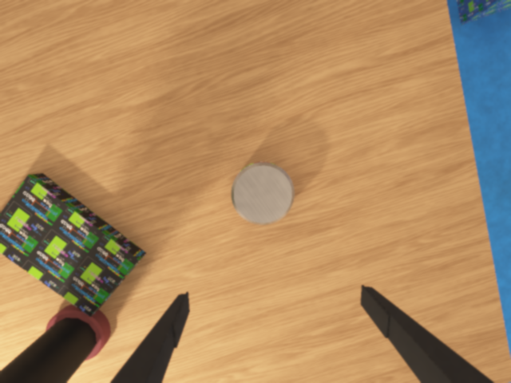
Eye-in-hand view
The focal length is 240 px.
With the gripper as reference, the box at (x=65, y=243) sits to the left.
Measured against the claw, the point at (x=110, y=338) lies left.
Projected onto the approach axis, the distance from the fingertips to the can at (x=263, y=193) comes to 0.218 metres.
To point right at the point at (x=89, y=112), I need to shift 0.228 metres left and 0.112 metres up.
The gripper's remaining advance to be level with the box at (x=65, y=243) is 0.238 metres.
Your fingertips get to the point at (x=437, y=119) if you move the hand 0.255 metres right, 0.104 metres up and 0.245 metres forward.
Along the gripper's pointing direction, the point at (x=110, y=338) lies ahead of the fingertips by 0.261 metres.
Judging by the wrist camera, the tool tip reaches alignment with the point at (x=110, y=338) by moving down.
